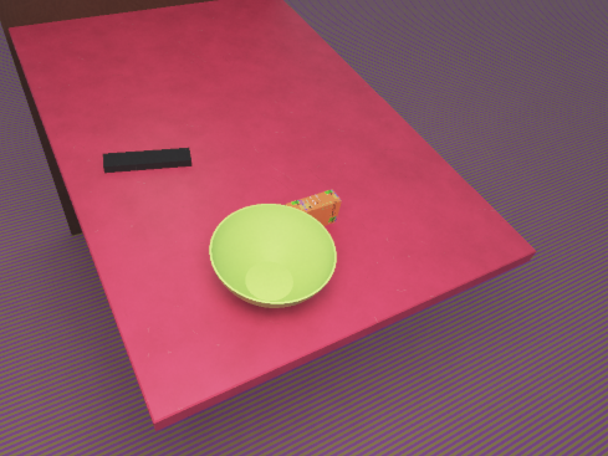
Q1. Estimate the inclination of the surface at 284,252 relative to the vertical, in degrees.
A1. Approx. 42 deg.

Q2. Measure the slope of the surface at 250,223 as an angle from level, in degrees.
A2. Approx. 61 deg.

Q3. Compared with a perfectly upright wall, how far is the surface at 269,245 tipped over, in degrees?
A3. Approx. 41 deg.

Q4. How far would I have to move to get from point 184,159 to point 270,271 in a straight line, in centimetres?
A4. Approx. 26.2 cm.

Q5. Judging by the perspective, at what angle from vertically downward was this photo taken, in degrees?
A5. Approx. 42 deg.

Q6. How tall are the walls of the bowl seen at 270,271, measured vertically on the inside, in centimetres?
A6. Approx. 7.2 cm.

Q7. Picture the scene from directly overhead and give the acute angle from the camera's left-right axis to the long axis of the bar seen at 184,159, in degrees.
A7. Approx. 15 deg.

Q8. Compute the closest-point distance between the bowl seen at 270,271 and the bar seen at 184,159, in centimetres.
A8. Approx. 19.3 cm.

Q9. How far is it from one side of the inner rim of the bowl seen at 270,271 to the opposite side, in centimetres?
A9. Approx. 16.4 cm.

